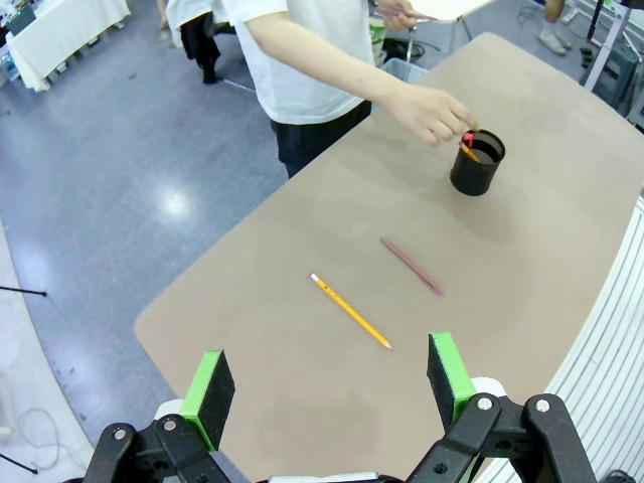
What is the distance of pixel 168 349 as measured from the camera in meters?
0.582

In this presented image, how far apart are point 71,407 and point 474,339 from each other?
74.17 inches

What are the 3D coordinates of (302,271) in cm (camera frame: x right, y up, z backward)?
(-3.8, -3.8, -62.3)

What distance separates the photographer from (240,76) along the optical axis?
2246 millimetres

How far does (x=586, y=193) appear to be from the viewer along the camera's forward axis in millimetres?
636

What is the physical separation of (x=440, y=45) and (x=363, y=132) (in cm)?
204.9

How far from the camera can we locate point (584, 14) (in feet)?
8.419

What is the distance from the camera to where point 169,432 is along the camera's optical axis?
90 millimetres

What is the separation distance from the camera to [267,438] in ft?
1.669

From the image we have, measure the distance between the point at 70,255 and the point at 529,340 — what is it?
2.244 m

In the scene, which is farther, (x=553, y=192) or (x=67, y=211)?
(x=67, y=211)

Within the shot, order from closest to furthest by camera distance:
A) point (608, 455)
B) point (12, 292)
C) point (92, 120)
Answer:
point (608, 455)
point (12, 292)
point (92, 120)

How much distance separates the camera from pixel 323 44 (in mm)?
563

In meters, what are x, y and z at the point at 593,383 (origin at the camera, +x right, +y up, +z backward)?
(0.577, -0.290, -0.595)

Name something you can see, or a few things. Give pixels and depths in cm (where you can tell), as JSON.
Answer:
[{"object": "black mesh pen holder", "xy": [475, 164]}, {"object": "dark red-brown pen", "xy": [410, 264], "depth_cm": 61.0}, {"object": "yellow pencil-like pen", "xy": [351, 311], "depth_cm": 58.1}]

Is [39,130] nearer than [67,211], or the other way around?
[67,211]

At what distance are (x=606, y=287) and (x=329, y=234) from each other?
0.663 meters

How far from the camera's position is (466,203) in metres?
0.650
